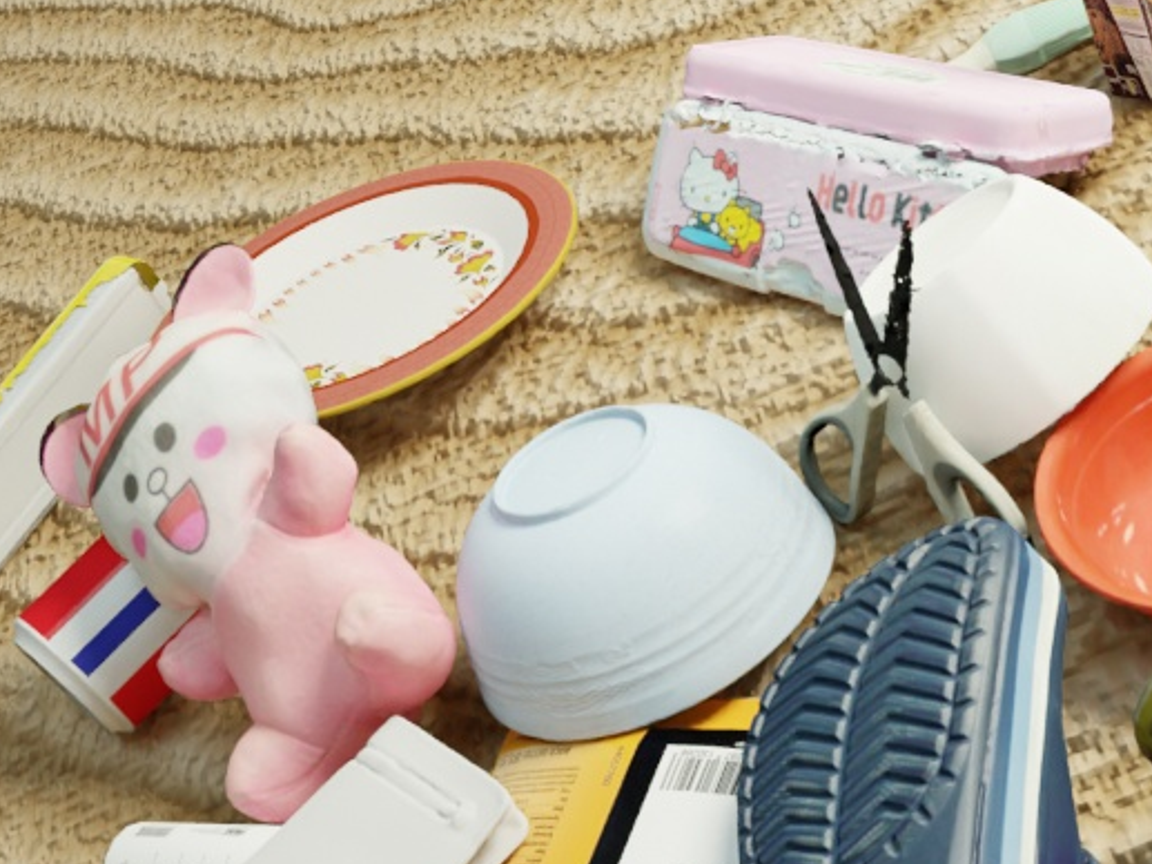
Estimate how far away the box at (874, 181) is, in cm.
90.4
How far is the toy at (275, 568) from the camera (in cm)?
81.7
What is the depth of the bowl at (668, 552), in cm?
77.4
